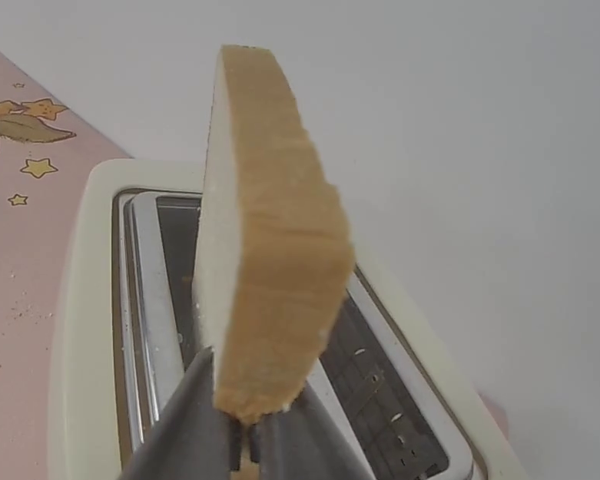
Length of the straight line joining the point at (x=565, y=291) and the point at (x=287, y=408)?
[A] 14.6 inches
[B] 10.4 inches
B

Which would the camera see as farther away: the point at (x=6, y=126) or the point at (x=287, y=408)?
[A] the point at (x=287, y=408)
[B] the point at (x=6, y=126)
B

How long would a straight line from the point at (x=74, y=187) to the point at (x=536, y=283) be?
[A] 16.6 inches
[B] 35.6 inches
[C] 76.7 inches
A

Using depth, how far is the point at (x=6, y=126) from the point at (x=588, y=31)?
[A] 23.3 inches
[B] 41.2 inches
A

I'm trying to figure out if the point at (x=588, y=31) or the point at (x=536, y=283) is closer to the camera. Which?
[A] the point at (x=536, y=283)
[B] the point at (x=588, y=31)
B

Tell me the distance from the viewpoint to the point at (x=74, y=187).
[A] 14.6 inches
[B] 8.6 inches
A

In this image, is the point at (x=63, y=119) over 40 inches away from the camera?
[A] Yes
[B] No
B

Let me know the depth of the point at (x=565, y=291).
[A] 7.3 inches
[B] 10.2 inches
B

